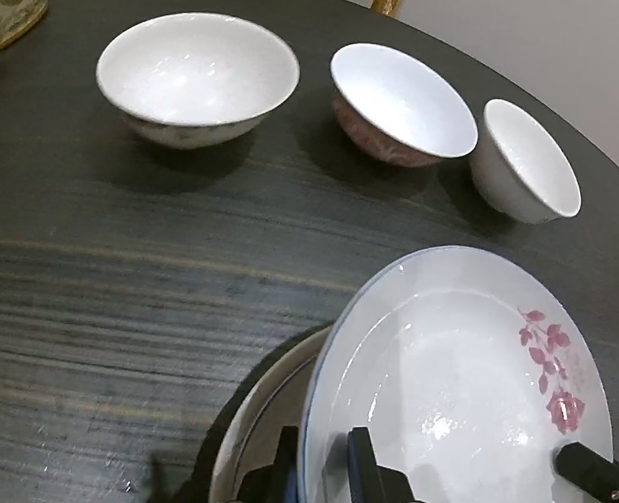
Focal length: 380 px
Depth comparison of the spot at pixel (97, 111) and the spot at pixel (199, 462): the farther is the spot at pixel (97, 111).
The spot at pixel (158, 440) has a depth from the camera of 146 mm.
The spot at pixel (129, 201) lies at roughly 194 mm from the camera.
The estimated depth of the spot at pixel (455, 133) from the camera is 258 mm.
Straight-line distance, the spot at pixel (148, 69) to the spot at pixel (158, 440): 211 mm.
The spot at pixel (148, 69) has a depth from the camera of 204 mm.
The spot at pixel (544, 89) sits 638 mm from the camera.
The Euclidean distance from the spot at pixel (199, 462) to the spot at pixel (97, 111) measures 223 mm.
